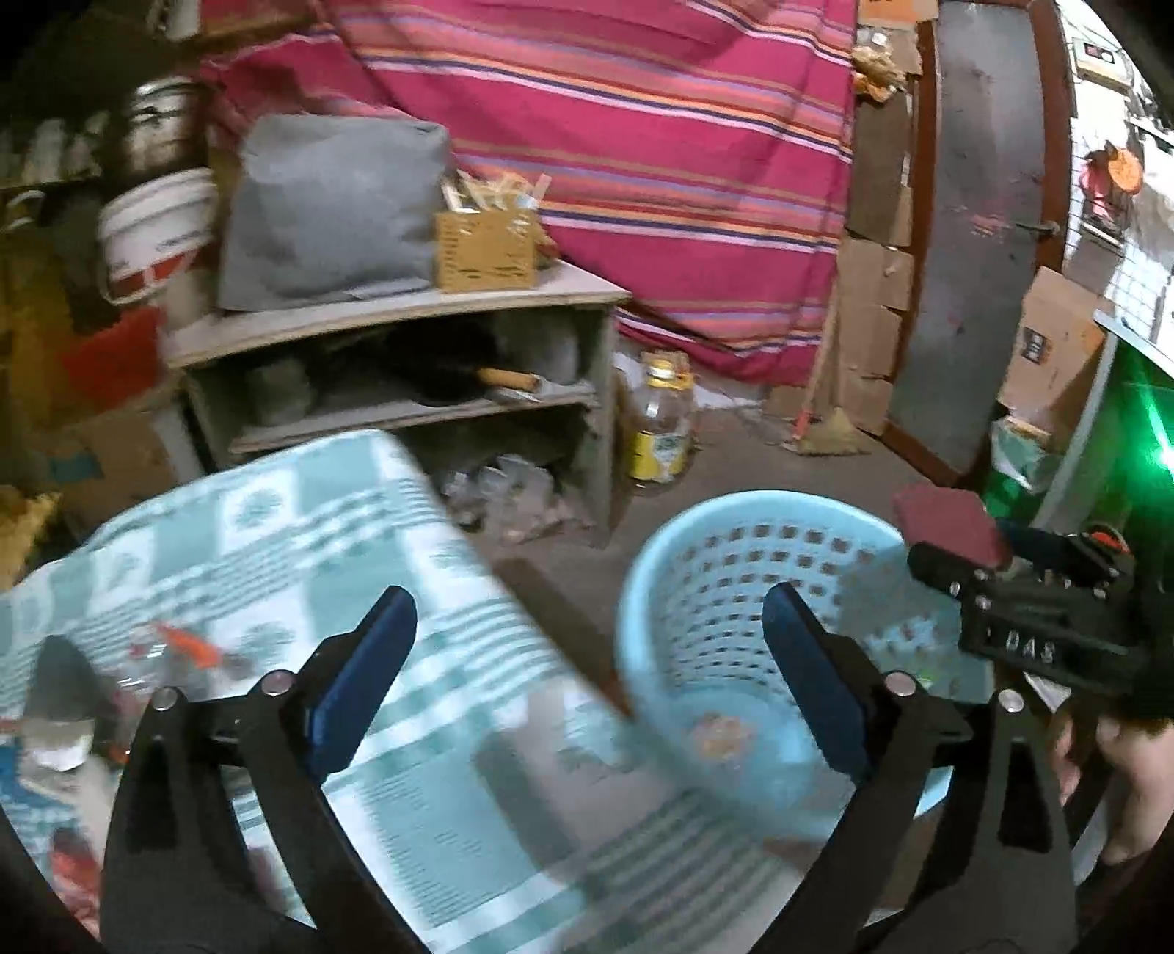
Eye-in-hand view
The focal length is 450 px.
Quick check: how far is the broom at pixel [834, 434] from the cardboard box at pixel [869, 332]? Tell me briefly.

About 415 mm apart.

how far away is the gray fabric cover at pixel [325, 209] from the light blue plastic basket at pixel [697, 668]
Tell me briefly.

Around 817 mm, point to point.

